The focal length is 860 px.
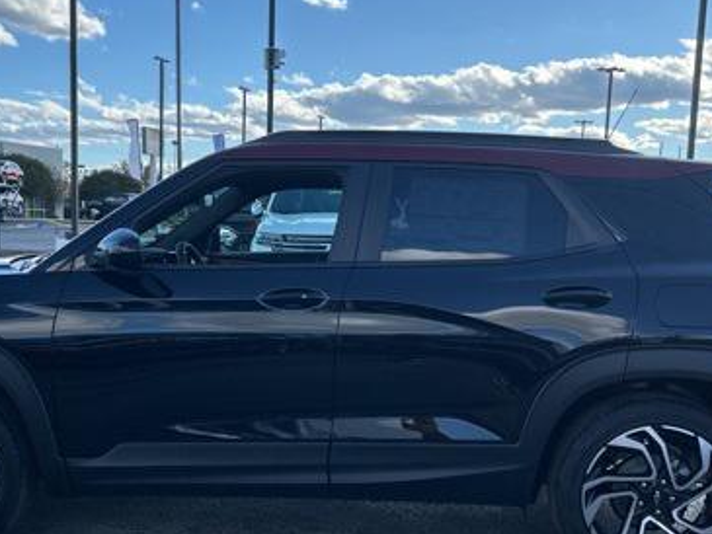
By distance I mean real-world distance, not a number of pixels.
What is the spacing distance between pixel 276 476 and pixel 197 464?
0.32 meters

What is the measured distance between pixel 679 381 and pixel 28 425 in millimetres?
2607

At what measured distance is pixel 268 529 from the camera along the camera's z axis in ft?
13.1

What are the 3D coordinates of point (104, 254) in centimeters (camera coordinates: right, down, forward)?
(-99, -5, 338)

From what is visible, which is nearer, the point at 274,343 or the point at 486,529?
the point at 274,343

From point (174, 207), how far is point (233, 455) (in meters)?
1.05

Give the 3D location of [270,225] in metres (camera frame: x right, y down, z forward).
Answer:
(-0.47, -0.23, 4.73)

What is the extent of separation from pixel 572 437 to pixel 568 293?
577 millimetres

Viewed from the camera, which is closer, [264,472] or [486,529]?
[264,472]

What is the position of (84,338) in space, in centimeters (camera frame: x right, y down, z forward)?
(-108, 28, 339)

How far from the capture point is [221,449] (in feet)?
11.2

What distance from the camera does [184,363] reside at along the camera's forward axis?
3381 millimetres

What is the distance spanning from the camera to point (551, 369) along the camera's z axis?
334cm

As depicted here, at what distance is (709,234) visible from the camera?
11.4 feet

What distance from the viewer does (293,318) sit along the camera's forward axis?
3.37m

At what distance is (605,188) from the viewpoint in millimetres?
3515

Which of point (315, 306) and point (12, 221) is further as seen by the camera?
point (12, 221)

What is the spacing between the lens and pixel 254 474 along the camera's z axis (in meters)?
3.39

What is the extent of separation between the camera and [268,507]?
4.26 meters

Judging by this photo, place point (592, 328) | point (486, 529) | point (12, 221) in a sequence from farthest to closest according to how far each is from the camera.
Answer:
1. point (12, 221)
2. point (486, 529)
3. point (592, 328)

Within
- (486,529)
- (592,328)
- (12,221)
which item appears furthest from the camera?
(12,221)

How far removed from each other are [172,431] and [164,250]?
783mm

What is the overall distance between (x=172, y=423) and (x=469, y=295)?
1283 millimetres
